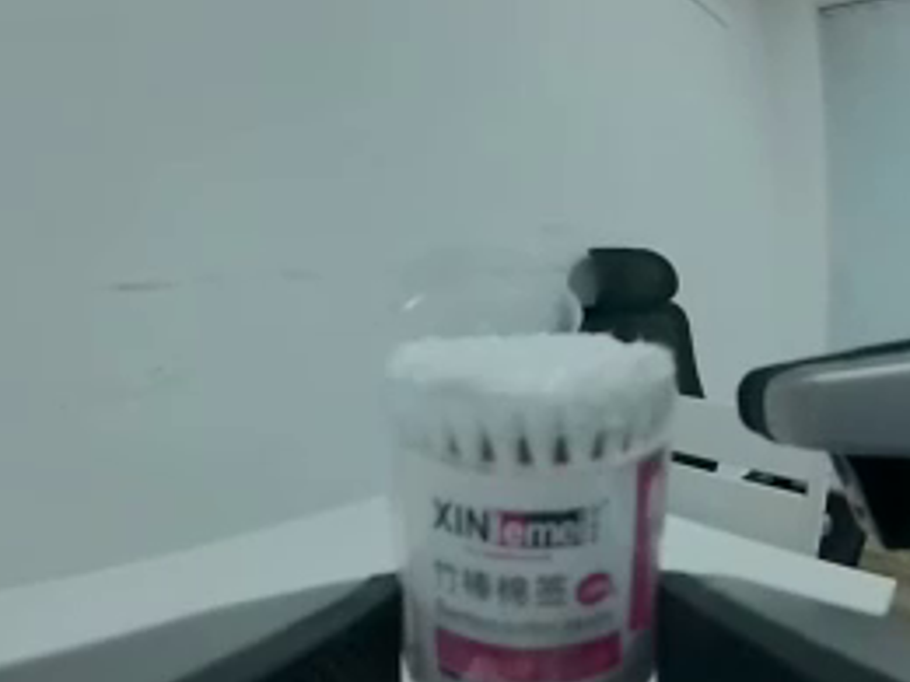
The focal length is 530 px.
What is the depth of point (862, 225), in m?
2.231
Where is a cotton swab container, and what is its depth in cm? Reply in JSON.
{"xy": [533, 582], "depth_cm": 7.9}
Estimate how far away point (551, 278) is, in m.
1.298
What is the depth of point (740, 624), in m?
0.073
